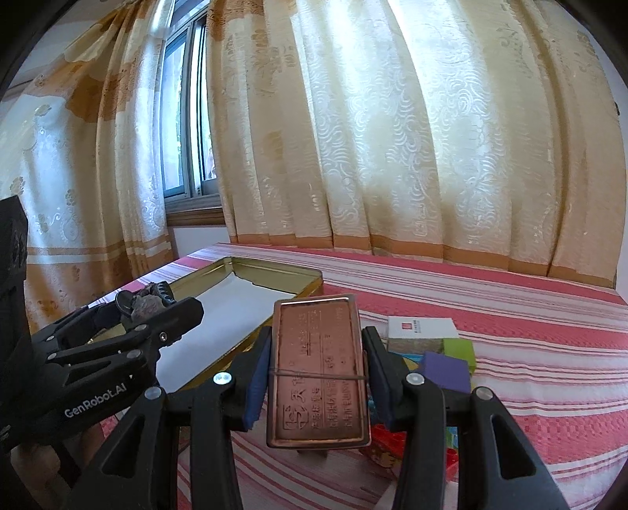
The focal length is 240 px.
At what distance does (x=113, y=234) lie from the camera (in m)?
0.853

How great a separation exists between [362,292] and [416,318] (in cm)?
12.8

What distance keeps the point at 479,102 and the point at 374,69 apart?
0.707 ft

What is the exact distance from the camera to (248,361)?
0.281 feet

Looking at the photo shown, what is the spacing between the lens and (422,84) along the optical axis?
1.067 feet

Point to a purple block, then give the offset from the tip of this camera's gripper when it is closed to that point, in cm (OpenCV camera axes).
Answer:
(447, 374), offset (9.1, 3.7, 1.1)

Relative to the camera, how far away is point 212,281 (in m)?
0.381

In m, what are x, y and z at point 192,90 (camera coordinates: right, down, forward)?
(-0.524, -0.761, 0.703)

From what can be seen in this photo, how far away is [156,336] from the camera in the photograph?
100mm

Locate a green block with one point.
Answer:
(459, 349)

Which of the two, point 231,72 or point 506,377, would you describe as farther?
point 231,72

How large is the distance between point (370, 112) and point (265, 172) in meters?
0.282

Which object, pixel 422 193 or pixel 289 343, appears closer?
pixel 289 343

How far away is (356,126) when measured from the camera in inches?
17.99

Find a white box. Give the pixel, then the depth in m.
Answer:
(422,327), 0.230 m

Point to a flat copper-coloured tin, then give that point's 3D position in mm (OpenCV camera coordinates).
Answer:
[318,368], at (0, 41, 95)

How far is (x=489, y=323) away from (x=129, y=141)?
120.7cm

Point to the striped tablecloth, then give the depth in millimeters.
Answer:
(510, 353), 196 millimeters

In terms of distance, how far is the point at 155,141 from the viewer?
725 millimetres

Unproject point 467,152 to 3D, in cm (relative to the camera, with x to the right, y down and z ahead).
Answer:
(27.7, -21.7, 34.1)

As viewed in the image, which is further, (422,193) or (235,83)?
(235,83)

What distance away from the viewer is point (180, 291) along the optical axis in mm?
326
